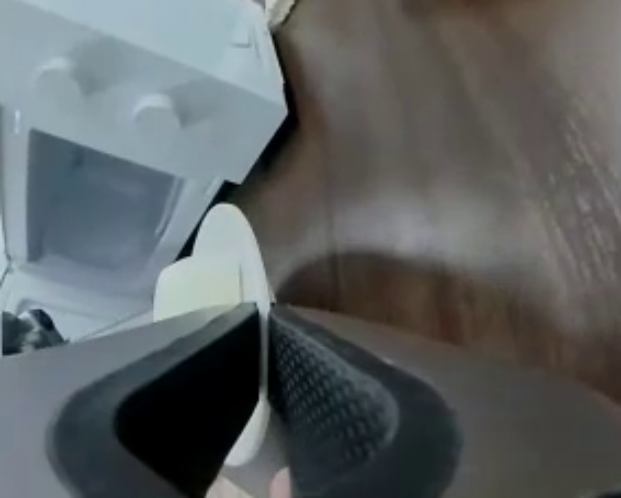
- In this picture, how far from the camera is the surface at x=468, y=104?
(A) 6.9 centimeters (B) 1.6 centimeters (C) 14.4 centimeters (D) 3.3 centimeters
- C
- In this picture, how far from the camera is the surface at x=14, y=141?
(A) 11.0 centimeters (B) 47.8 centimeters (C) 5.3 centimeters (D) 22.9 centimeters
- D
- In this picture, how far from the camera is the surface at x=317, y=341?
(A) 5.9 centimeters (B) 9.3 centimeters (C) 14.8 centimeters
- B
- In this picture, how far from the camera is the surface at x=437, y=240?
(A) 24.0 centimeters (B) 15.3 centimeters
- B
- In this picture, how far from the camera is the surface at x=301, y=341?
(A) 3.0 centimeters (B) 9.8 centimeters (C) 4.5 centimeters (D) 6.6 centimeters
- B
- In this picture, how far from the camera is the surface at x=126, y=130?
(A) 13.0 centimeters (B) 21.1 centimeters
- B
